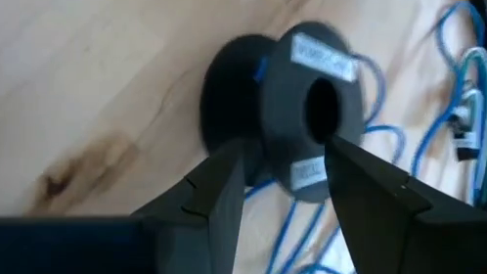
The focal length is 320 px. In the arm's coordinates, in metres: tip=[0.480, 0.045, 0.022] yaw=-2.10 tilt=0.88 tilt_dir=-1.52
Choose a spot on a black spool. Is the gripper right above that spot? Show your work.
Black spool: at (291, 108)
Going straight down, the gripper lands at: (283, 149)
Offset right in the image ≈ -0.001 m
Offset up in the image ≈ 0.013 m
Image right, in the arm's axes = (cos(yaw), sin(yaw)) = (cos(-2.10), sin(-2.10)) = (-0.505, -0.863)
Image up, in the arm's axes = (-sin(yaw), cos(yaw)) = (0.863, -0.505)
Move = offset right * image right + offset up * image up = -0.001 * (-0.505, -0.863) + 0.013 * (0.863, -0.505) = (0.012, -0.006) m
New position = tip + move = (0.480, 0.045) + (0.012, -0.006) = (0.492, 0.039) m
Length of the move = sqrt(0.012^2 + (-0.006)^2) = 0.013 m
Lined up (within 0.02 m)? 0.013 < 0.02, so yes
